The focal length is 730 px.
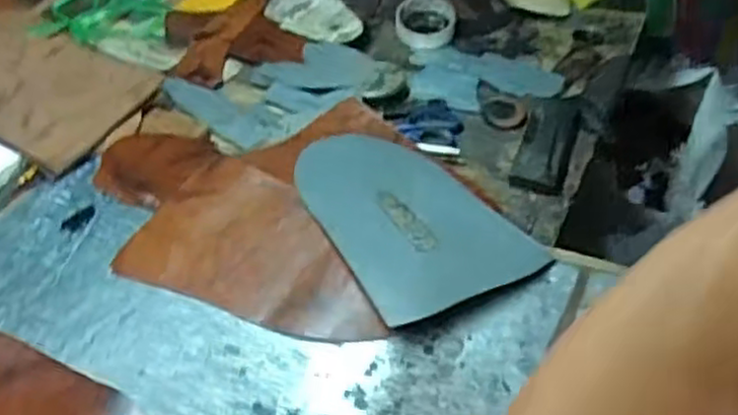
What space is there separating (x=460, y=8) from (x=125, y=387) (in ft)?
2.462

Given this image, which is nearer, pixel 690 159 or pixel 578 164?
pixel 578 164

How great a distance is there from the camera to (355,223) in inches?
28.19

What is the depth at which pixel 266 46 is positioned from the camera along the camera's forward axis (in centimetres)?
99.8

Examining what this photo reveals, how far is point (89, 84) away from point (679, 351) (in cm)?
81.5

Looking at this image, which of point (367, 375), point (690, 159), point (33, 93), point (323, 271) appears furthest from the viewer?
point (690, 159)

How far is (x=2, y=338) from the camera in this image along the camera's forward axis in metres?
0.660

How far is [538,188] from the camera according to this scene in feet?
2.571

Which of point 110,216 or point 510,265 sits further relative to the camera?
point 110,216

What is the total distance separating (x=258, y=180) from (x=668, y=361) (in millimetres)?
639

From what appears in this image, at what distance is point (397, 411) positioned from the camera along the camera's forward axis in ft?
1.910

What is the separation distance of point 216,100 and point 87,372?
40.9cm

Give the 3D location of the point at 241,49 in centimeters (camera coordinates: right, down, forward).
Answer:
(-17.1, -21.2, 100.9)

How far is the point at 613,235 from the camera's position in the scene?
1.158 m

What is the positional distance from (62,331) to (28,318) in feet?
0.141

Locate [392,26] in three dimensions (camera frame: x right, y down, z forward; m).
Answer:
(0.034, -0.256, 1.043)

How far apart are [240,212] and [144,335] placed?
15.5 centimetres

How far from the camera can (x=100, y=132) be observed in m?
0.841

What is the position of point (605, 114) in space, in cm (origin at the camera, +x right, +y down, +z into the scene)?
(28.8, -11.3, 88.1)

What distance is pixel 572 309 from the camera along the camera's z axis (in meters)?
0.623

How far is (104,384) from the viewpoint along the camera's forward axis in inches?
24.26

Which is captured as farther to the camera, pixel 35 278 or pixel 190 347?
pixel 35 278

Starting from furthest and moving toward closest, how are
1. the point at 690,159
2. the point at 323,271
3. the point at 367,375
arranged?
the point at 690,159 > the point at 323,271 > the point at 367,375
